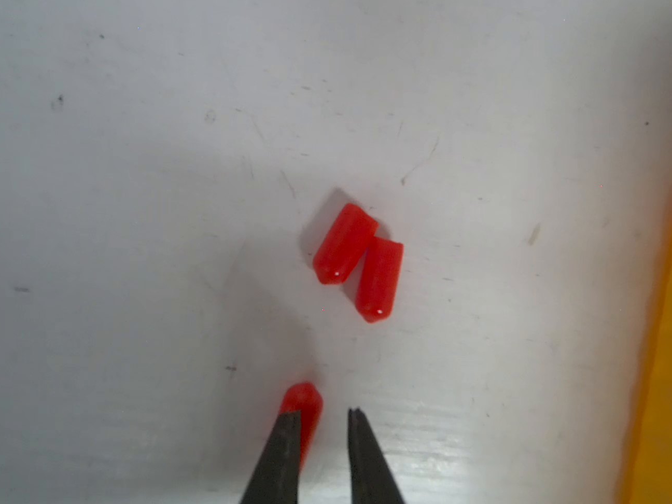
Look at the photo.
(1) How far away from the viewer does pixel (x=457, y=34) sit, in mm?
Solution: 118 mm
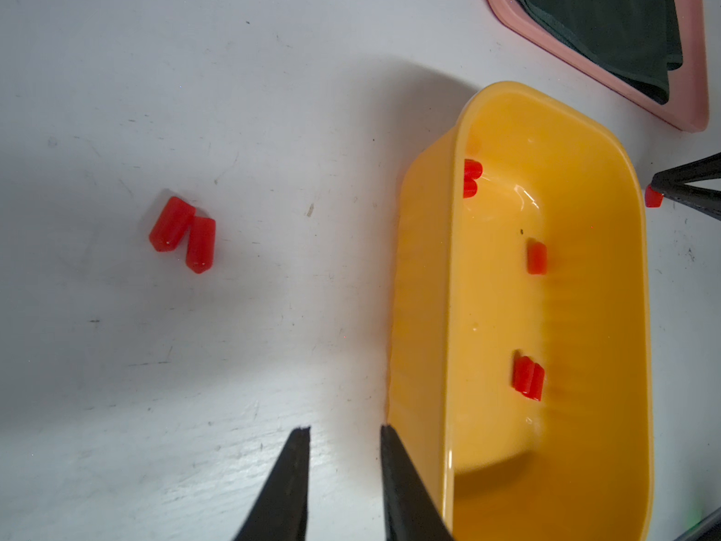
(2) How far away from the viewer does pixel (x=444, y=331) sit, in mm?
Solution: 131 mm
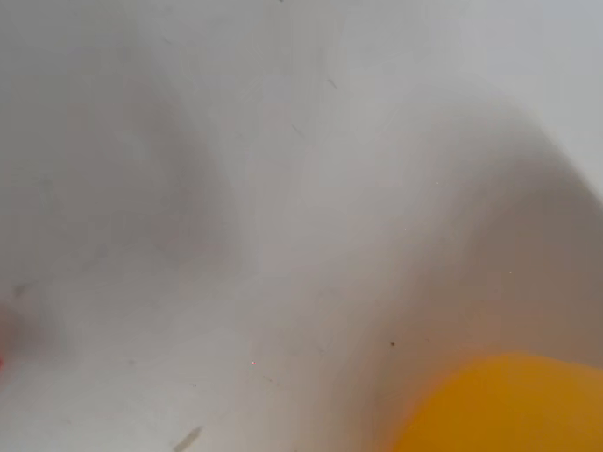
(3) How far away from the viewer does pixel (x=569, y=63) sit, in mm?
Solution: 198 mm
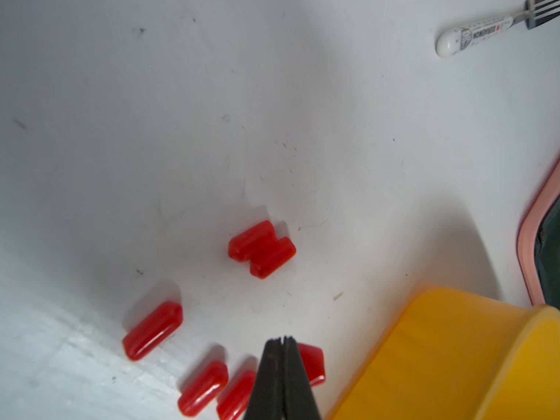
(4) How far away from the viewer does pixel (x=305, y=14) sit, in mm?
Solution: 126 mm
